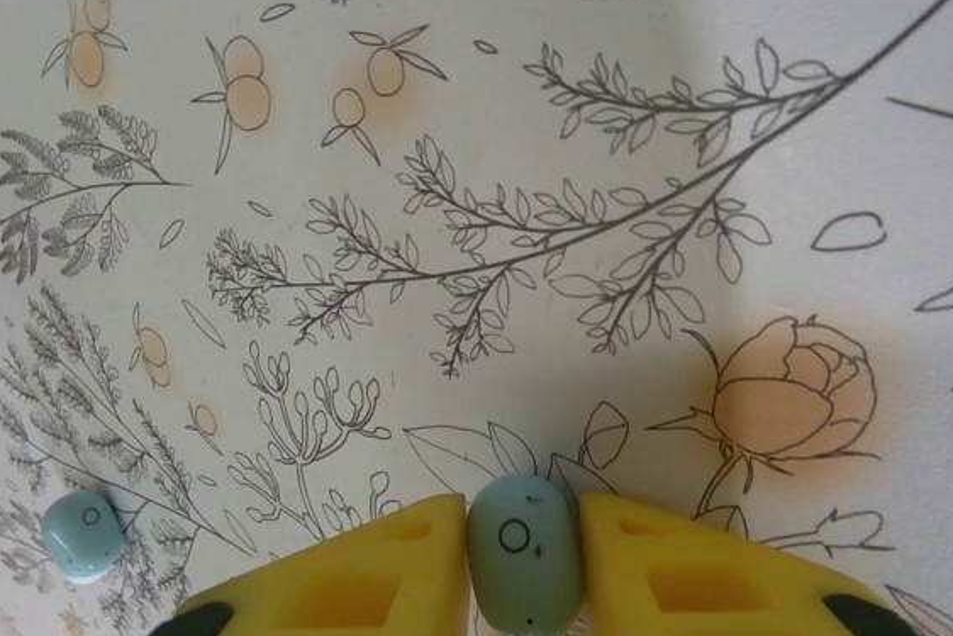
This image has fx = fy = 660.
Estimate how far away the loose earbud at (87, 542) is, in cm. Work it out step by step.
Real size ≈ 2.1 cm
Endpoints: (65, 498), (102, 573)
Size in the image = √((102 − 65)² + (573 − 498)²) = 84 px
Distance from the camera = focal length × real size ÷ size in the image = 660 × 2.1 ÷ 84 = 16.5 cm
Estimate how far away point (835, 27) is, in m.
0.064
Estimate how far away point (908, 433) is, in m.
0.069
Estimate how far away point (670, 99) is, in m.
0.074
